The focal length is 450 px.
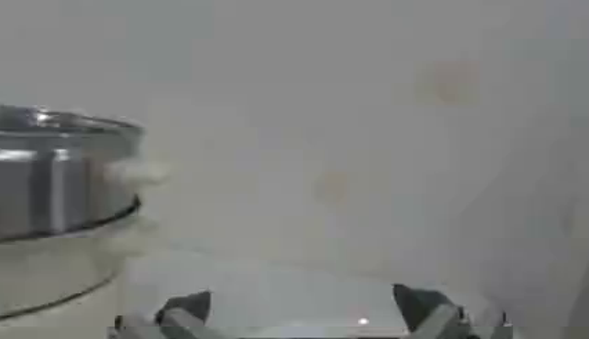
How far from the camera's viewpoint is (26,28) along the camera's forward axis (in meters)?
0.727

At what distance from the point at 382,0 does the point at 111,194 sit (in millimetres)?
523

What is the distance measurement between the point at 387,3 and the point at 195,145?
380 millimetres

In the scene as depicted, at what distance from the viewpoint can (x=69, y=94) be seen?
741 millimetres

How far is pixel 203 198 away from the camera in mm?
761

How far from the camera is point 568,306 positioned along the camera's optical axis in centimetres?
77.5

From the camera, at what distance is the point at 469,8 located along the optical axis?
2.320 ft

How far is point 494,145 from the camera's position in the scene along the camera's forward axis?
0.737 m

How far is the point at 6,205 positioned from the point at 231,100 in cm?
46.8

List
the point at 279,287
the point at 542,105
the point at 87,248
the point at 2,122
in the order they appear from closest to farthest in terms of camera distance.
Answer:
the point at 87,248 → the point at 2,122 → the point at 279,287 → the point at 542,105

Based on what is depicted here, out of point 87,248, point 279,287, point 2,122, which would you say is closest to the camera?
point 87,248

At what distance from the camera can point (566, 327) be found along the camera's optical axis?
30.68 inches

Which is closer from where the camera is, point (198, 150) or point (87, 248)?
point (87, 248)

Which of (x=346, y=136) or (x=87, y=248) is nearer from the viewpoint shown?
(x=87, y=248)

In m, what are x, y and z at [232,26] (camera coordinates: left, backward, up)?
(0.098, -0.722, 0.225)

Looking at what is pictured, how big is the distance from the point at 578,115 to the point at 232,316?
2.028ft

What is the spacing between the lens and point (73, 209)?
34.0cm

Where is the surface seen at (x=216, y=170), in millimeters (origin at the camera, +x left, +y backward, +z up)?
(132, -755, -3)

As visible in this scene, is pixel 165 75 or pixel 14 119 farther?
pixel 165 75

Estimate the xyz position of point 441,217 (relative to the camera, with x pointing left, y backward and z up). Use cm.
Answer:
(-24.5, -75.7, -8.1)

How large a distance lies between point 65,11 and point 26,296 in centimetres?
55.7

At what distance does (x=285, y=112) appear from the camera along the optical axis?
74.0 centimetres

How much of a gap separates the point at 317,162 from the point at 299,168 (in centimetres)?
3.1
